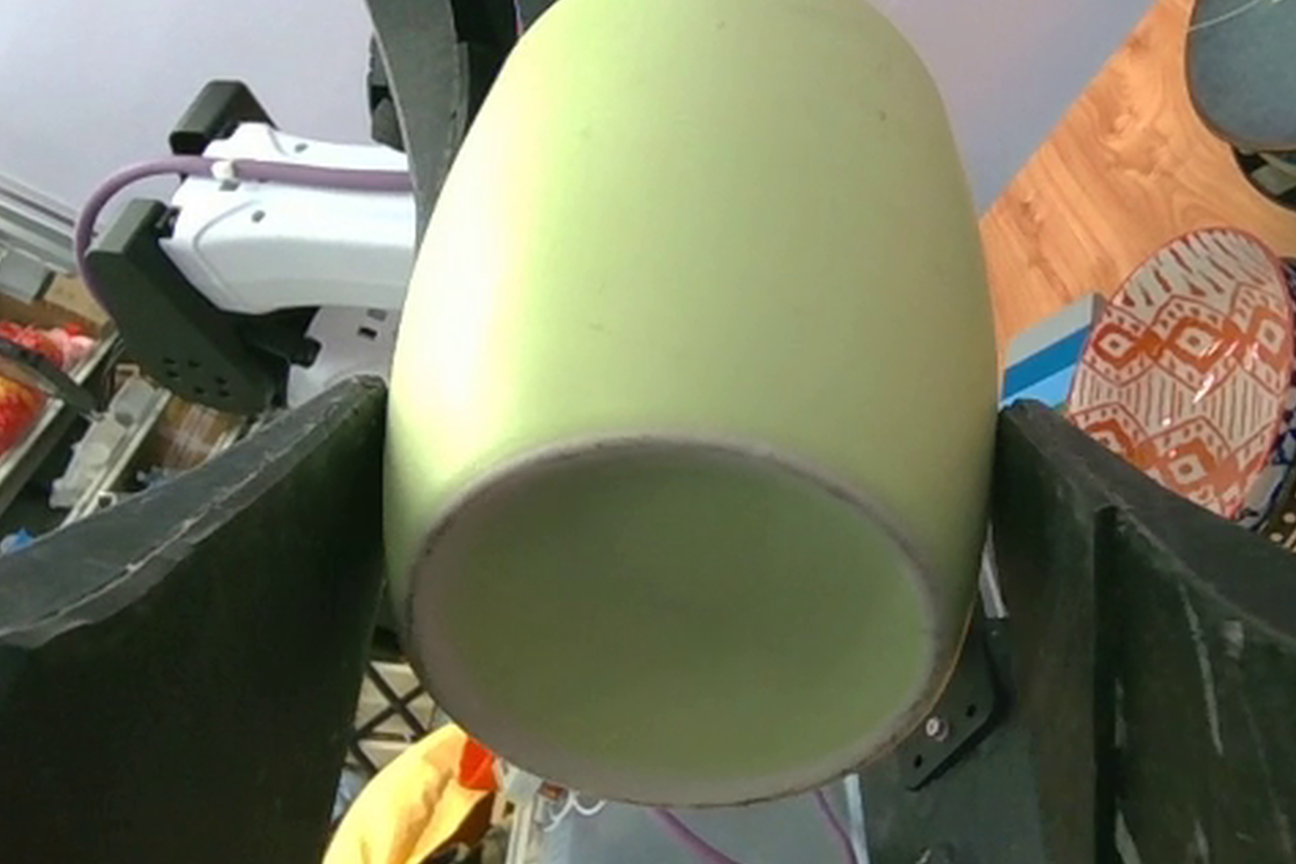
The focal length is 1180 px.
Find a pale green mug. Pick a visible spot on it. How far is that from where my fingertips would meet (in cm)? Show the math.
Where the fingertips would meet: at (695, 409), depth ~ 14.9 cm
Pale green mug: at (693, 356), depth ~ 10.9 cm
Ahead = object depth - fingertip depth = 10.9 - 14.9 = -4.0 cm
Right of the fingertips ~ 0.1 cm
Down from the fingertips ~ -1.0 cm
Total distance = sqrt(ahead**2 + right**2 + down**2) = sqrt((-4.0)**2 + 0.1**2 + (-1.0)**2) = 4.1 cm
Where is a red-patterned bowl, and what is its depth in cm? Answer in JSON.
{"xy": [1185, 370], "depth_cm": 42.8}
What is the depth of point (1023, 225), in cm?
73.2
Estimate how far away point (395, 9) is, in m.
0.240
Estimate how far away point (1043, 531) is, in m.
0.117
